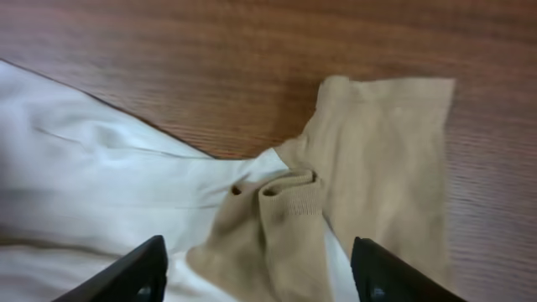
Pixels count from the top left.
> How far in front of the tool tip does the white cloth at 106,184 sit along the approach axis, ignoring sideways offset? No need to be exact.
Still 0.05 m.
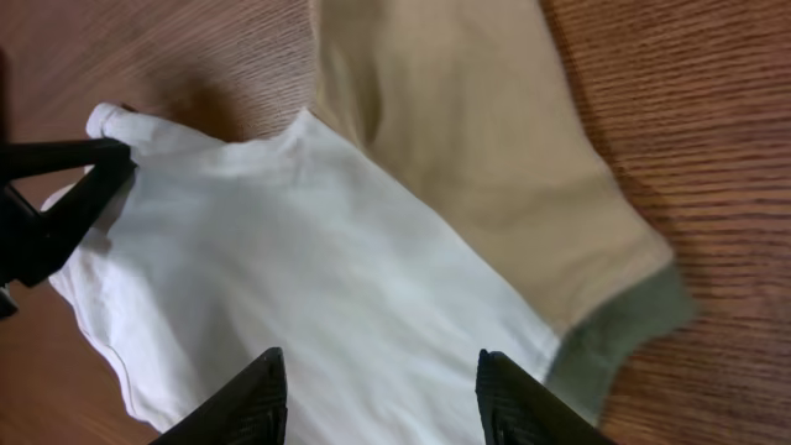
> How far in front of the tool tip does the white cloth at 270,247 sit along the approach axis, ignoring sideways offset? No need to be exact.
Still 0.10 m.
